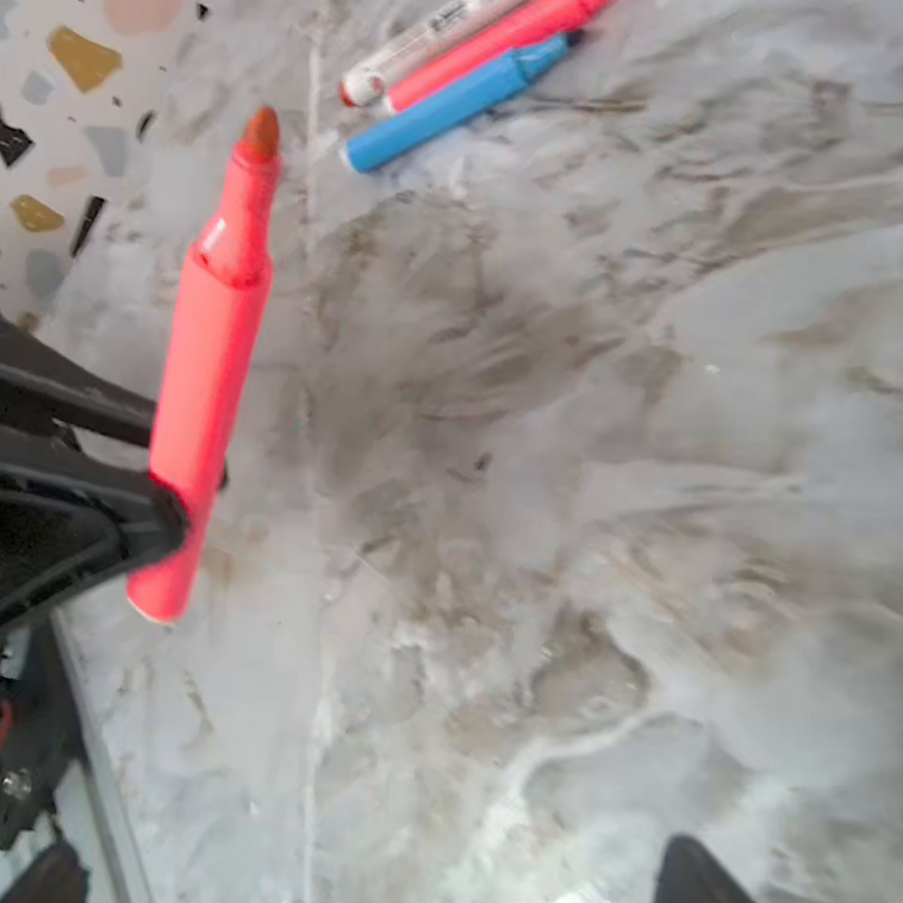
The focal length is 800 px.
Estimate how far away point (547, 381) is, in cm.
26.1
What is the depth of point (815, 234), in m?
0.215
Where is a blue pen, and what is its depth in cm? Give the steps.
Position in the image: (496, 82)
Edges: (347, 160), (579, 38)
Apparent size = sqrt((579 - 347)^2 + (160 - 38)^2) = 262 px
Physical size ≈ 11.2 cm
Depth = focal length * physical size / apparent size = 800 * 11.2 / 262 = 34.2 cm
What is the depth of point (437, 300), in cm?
31.2
